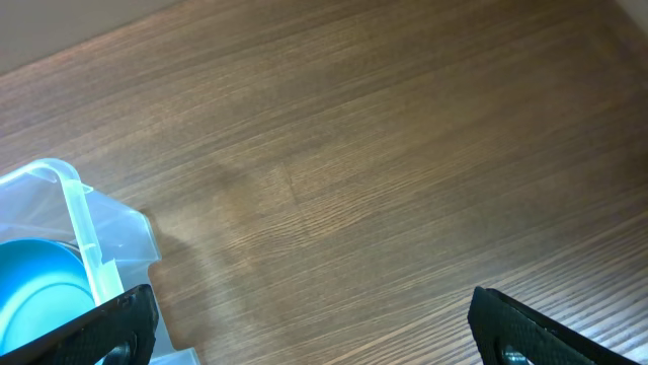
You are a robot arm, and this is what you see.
which one closer to gripper, the container near <55, 211> or the blue bowl near <46, 294>? Reply in plain English.
The closer one is the container.

